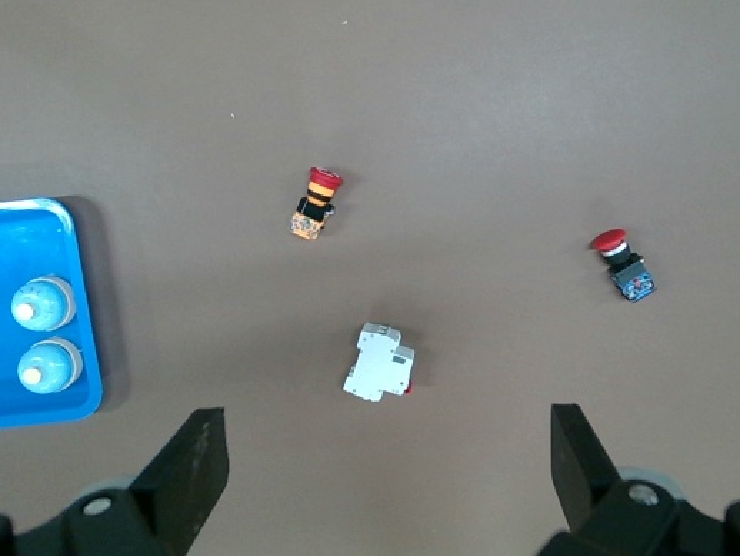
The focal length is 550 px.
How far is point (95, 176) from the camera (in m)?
0.647
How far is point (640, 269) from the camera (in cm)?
60.7
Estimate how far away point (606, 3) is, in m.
0.608
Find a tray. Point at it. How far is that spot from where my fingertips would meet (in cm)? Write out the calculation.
Where the fingertips would meet: pixel (388, 416), depth ~ 16.4 cm
Tray: pixel (19, 242), depth ~ 65.5 cm
Ahead = object depth - fingertip depth = 65.5 - 16.4 = 49.1 cm
Right of the fingertips ~ -47.4 cm
Down from the fingertips ~ -2.7 cm
Straight-line distance = sqrt(ahead**2 + right**2 + down**2) = sqrt(49.1**2 + (-47.4)**2 + (-2.7)**2) = 68.3 cm
